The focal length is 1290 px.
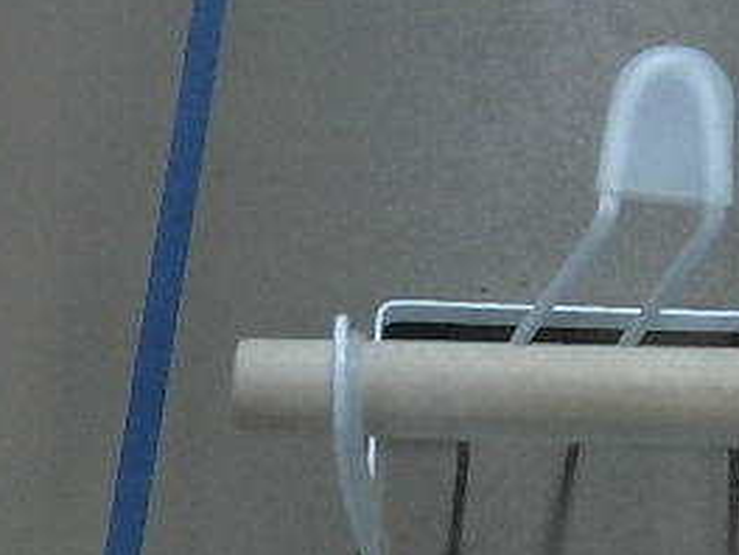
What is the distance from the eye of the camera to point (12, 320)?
0.37 meters

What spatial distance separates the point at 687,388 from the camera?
17.3cm

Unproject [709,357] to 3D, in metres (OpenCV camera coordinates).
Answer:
(0.046, 0.011, 0.176)

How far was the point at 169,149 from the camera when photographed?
0.38 m

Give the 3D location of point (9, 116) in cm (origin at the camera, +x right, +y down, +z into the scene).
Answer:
(-10.5, -4.7, 38.8)

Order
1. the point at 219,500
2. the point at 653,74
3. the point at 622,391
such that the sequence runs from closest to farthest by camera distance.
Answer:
the point at 622,391 < the point at 653,74 < the point at 219,500

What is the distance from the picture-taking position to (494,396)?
17.4cm

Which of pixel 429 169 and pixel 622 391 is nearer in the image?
pixel 622 391

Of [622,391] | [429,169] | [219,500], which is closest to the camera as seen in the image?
[622,391]

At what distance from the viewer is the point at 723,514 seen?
0.34 m

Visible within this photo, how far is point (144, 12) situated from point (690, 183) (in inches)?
9.30

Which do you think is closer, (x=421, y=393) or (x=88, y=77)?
(x=421, y=393)

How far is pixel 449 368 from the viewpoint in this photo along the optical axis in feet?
0.57

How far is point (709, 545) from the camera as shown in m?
0.34

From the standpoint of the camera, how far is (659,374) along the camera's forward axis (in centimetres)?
17.4

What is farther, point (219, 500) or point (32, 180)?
point (32, 180)

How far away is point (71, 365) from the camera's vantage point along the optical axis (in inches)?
14.20

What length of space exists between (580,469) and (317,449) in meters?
0.07

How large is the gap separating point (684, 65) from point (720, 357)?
53 mm

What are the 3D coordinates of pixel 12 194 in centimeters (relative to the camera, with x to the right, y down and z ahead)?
(-10.3, -2.3, 37.9)

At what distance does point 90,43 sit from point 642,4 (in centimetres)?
16.3

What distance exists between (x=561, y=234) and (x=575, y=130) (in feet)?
0.10

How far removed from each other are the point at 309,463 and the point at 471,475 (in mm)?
44
